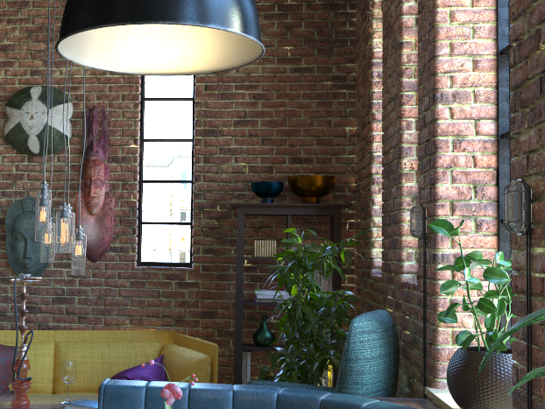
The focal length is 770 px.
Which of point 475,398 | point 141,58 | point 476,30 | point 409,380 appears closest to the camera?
point 141,58

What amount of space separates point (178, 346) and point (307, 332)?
1.29 m

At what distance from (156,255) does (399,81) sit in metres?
2.42

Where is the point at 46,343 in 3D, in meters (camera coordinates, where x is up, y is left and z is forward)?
(-0.96, 1.55, 5.15)

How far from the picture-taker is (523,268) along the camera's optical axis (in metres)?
2.26

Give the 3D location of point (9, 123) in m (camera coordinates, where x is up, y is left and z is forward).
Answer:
(0.60, 1.93, 5.47)

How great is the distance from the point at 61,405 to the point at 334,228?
2.16 meters

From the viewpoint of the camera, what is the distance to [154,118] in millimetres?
5733

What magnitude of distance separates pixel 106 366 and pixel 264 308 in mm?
1188

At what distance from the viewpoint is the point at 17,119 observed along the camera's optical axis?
5.45 meters

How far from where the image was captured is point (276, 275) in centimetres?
440

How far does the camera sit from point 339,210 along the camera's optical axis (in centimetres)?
527

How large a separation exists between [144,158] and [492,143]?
3.03 meters

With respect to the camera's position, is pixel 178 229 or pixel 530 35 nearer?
pixel 530 35

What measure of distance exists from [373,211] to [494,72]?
1.74m

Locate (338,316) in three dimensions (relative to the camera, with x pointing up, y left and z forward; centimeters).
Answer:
(-65, -38, 460)

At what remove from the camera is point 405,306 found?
3838 millimetres

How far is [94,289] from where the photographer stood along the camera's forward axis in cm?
552

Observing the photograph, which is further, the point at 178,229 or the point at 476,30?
the point at 178,229

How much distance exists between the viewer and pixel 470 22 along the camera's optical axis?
3331mm

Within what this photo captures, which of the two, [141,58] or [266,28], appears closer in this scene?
[141,58]

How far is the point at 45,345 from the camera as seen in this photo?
16.8 ft

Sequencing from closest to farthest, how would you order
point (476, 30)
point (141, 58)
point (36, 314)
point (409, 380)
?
point (141, 58), point (476, 30), point (409, 380), point (36, 314)
